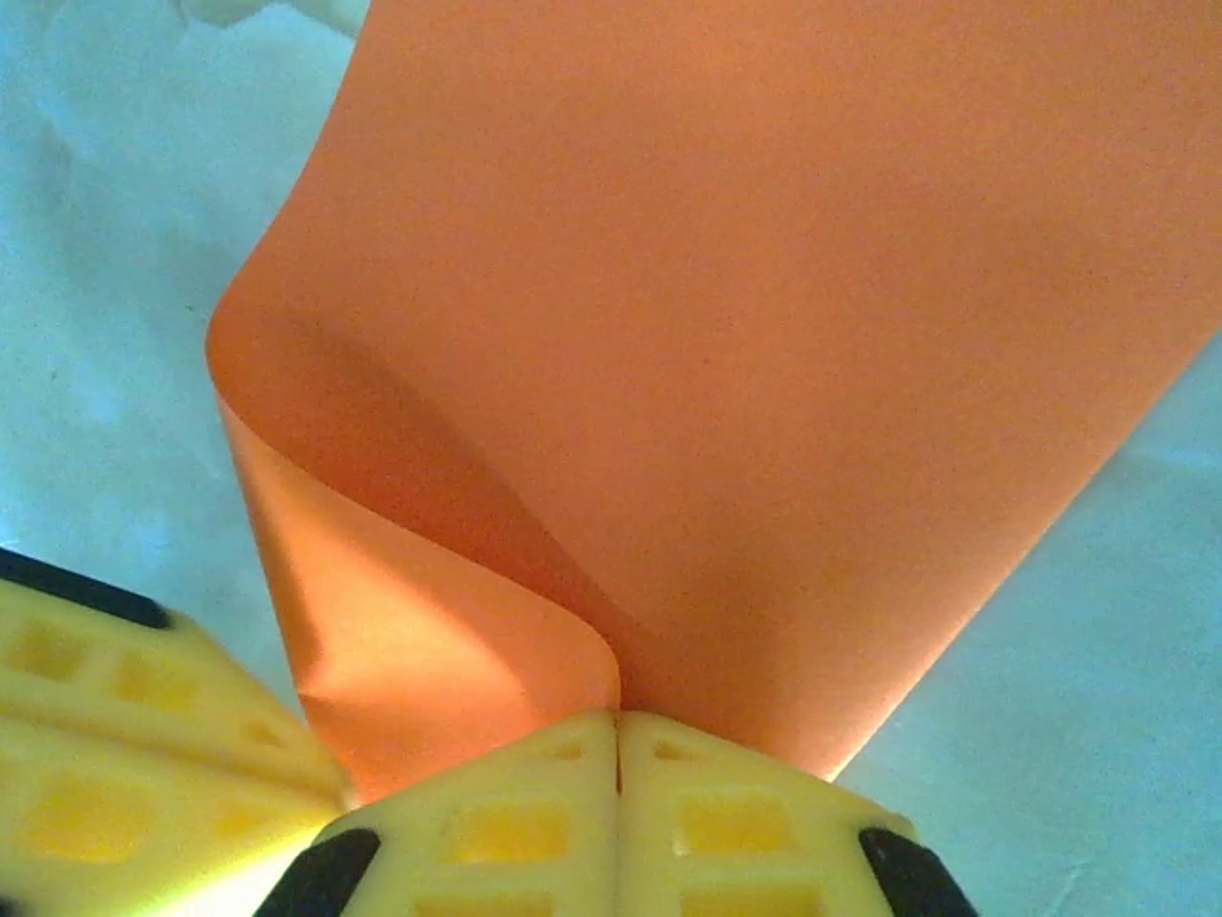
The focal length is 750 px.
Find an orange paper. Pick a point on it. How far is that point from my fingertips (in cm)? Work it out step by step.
Where the fingertips would meet: at (616, 750), depth ≈ 9.3 cm
Orange paper: at (669, 348), depth ≈ 8.3 cm
Forward = object depth - fingertip depth = 8.3 - 9.3 = -1.0 cm
Right of the fingertips ≈ 0.6 cm
Down from the fingertips ≈ -4.8 cm
Distance = √(forward² + right² + down²) = √((-1.0)² + 0.6² + (-4.8)²) = 4.9 cm
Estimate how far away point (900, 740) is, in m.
0.080
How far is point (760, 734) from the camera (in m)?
0.085
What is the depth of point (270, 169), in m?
0.104
